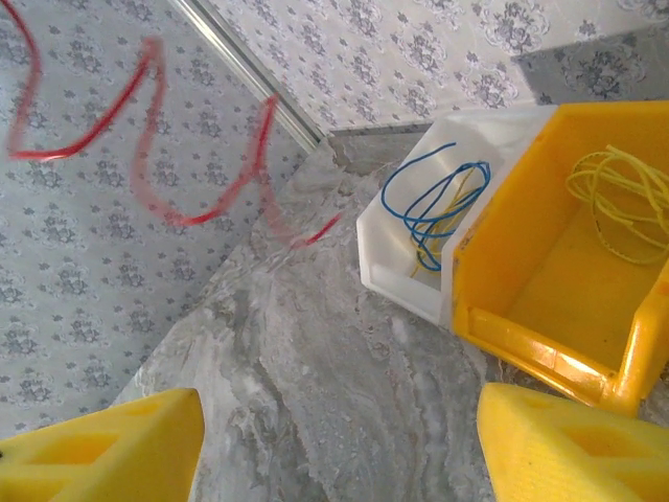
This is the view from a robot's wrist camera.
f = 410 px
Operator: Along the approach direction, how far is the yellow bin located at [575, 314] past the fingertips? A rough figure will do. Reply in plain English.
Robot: Counting only the direction the gripper points, the yellow bin located at [575, 314] is ahead of the jaw tips by 16 centimeters.
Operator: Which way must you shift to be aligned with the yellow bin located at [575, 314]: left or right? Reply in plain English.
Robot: Relative to my fingers, the yellow bin located at [575, 314] is on my right.
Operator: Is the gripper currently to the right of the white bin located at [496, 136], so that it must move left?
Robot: No.
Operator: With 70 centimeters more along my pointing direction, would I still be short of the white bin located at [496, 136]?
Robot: No.
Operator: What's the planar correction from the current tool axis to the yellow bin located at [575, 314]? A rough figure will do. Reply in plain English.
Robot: The alignment correction needed for the yellow bin located at [575, 314] in the tool frame is 16 centimeters to the right and 9 centimeters down.
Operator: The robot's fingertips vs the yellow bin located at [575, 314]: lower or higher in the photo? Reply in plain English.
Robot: In the photo, the robot's fingertips appear lower than the yellow bin located at [575, 314].
